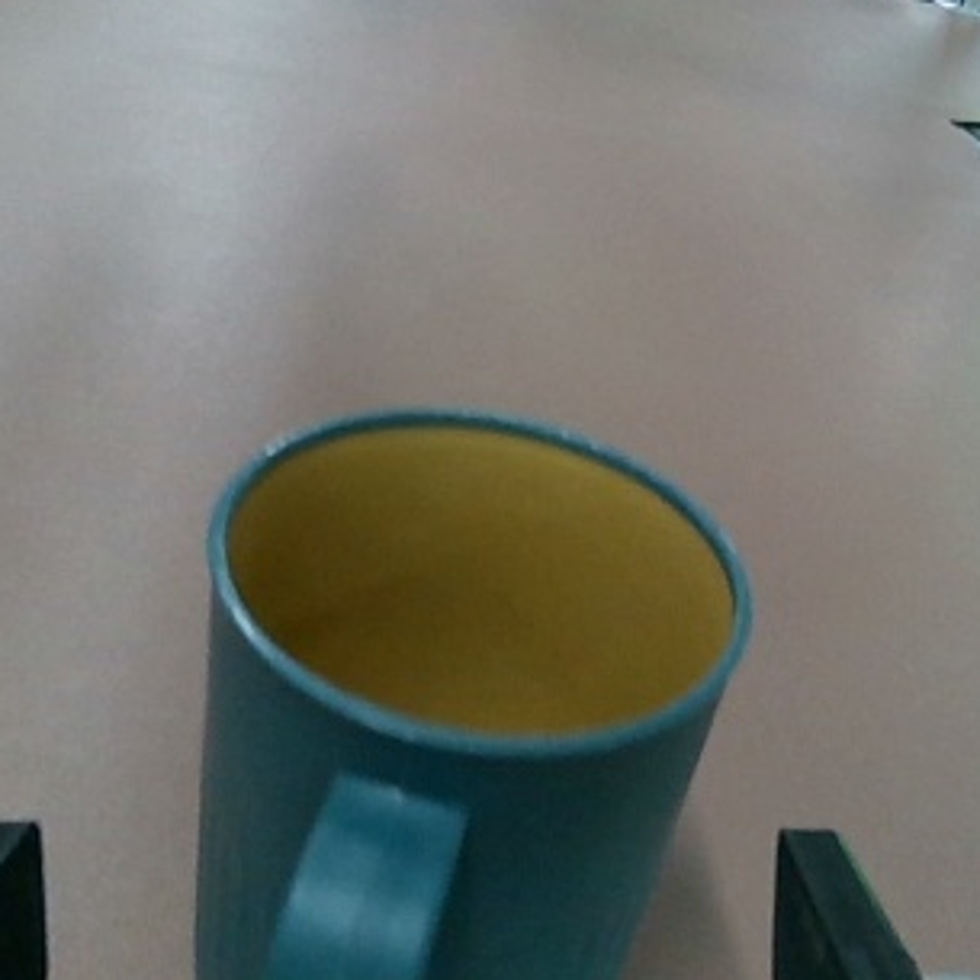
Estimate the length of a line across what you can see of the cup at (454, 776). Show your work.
Physical size ~ 7.1 cm
Edge pixels: (205, 768), (686, 785)
Size in the image = sqrt((686 - 205)**2 + (785 - 768)**2) = 481 px
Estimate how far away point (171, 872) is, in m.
0.235
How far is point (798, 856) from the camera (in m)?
0.140
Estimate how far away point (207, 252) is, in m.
0.493
